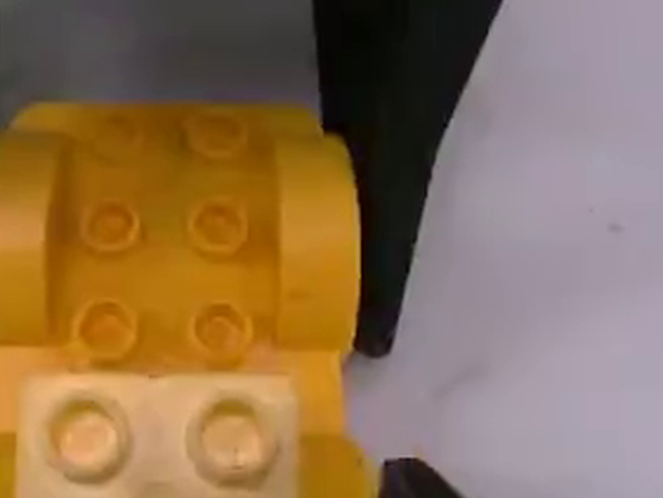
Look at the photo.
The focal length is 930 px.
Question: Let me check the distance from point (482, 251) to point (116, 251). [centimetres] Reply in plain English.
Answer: Point (482, 251) and point (116, 251) are 6.7 cm apart.

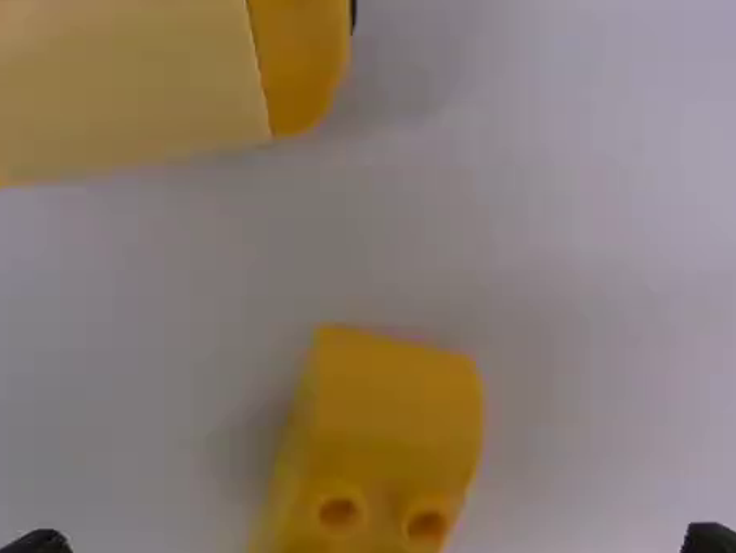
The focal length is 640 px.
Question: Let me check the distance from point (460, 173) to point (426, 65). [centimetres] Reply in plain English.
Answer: Point (460, 173) and point (426, 65) are 1.8 cm apart.

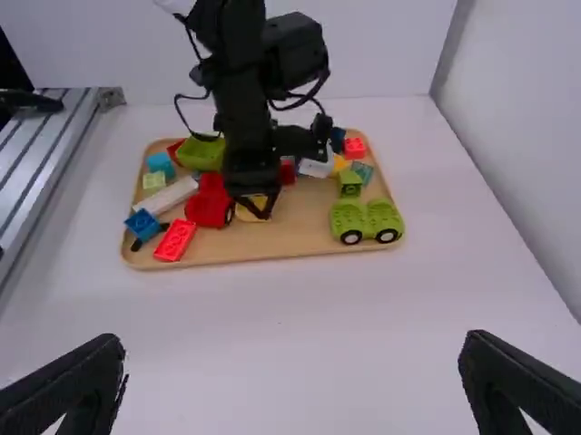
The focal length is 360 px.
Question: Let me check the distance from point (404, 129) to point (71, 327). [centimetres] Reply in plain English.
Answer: Point (404, 129) and point (71, 327) are 61.2 cm apart.

